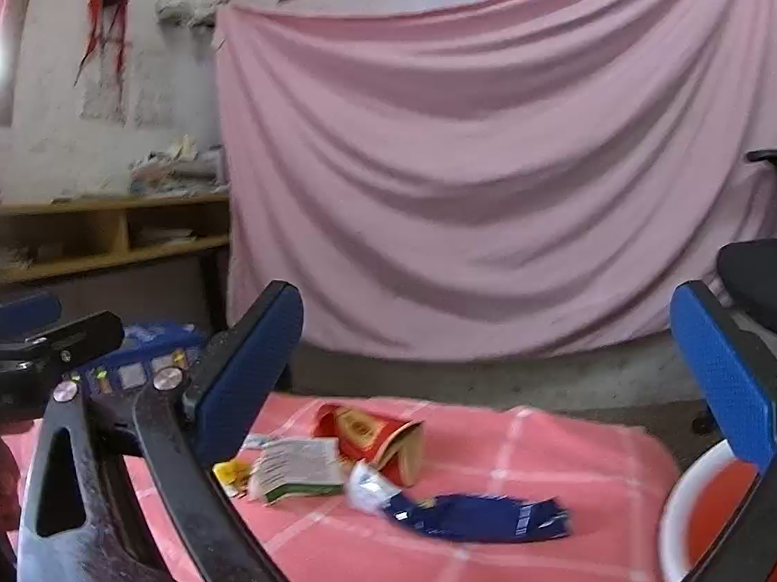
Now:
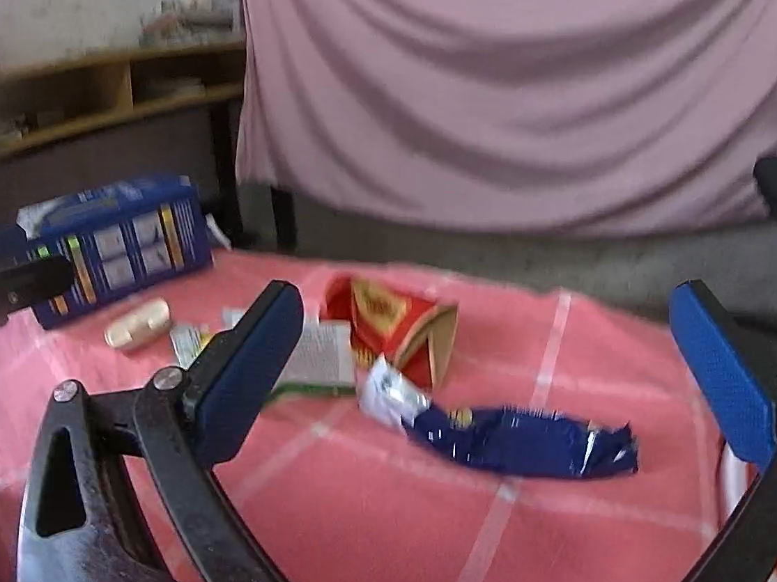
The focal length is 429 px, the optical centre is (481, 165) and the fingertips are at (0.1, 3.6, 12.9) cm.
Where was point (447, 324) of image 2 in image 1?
[415, 437]
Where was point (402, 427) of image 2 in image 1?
[378, 511]
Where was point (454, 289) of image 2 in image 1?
[425, 412]
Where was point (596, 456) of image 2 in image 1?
[533, 524]
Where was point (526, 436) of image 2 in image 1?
[477, 512]
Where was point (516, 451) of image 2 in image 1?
[469, 523]
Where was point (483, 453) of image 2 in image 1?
[443, 526]
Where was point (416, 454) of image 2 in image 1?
[390, 530]
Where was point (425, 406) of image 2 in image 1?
[394, 494]
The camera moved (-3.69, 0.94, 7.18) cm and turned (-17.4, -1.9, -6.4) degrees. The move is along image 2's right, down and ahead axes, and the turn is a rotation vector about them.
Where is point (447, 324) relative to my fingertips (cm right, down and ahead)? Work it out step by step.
Same point in image 1: (415, 437)
Lens distortion: too large to triangulate
Depth: about 25.9 cm
Right of the camera: about -2.2 cm
Down from the camera: about 10.1 cm
From the fingertips = (right, down, depth) - fingertips = (-2.2, 10.1, 25.9) - (0.1, 3.6, 12.9) = (-2.3, 6.5, 13.0) cm
Would closing now pinch that exact spot? no
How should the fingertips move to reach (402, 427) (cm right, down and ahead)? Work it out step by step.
Same point in image 1: (378, 511)
Lens distortion: too large to triangulate
Depth: about 18.2 cm
Right of the camera: about -3.9 cm
Down from the camera: about 13.1 cm
From the fingertips = (right, down, depth) - fingertips = (-3.9, 13.1, 18.2) - (0.1, 3.6, 12.9) = (-4.0, 9.5, 5.3) cm
Would closing now pinch that exact spot? no
